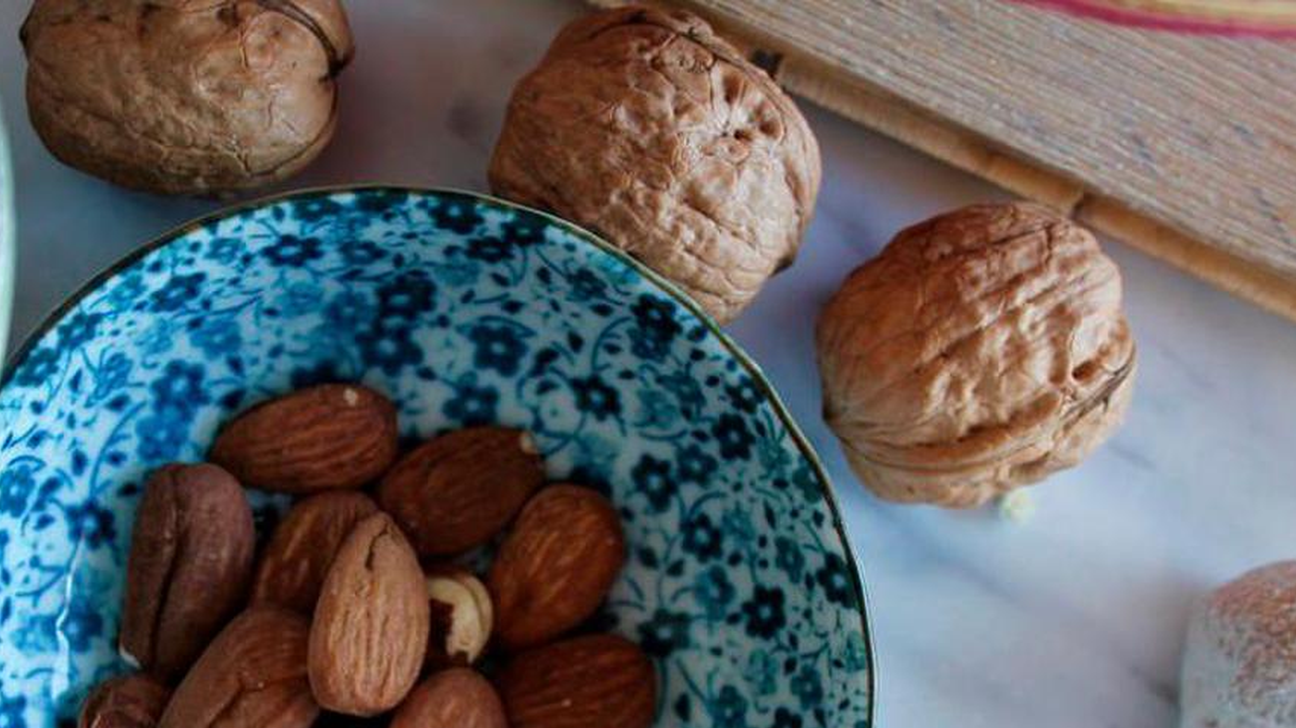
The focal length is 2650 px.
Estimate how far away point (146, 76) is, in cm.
31.0
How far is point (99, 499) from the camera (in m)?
0.326
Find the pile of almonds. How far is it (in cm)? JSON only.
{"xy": [363, 646], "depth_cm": 31.3}
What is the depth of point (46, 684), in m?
0.326
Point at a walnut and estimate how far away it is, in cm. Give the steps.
Location: (976, 355)
Endpoints: (841, 443), (1114, 267)
Size in pixels = √((1114 - 841)² + (443 - 267)²) = 325 px
Physical size ≈ 3.9 cm
Depth = focal length × physical size / size in pixels = 2650 × 3.9 / 325 = 31.8 cm
